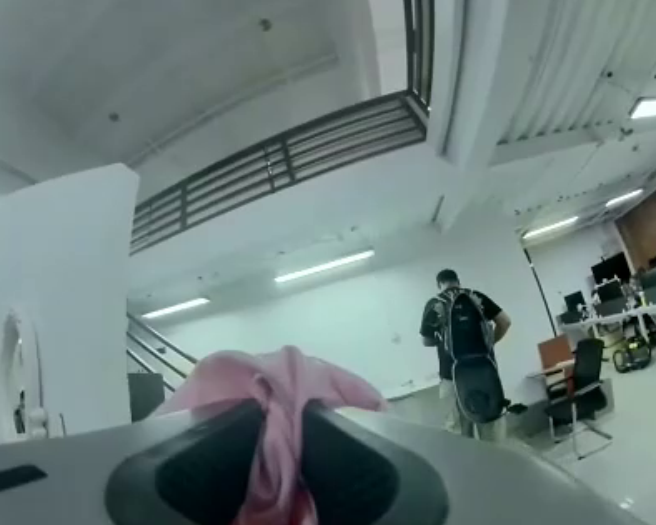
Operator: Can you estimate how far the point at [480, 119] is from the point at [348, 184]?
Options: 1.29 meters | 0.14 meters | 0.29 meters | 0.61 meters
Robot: 1.29 meters
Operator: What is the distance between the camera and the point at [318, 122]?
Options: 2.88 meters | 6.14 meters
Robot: 2.88 meters
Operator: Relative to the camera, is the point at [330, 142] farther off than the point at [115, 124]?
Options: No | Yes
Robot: No
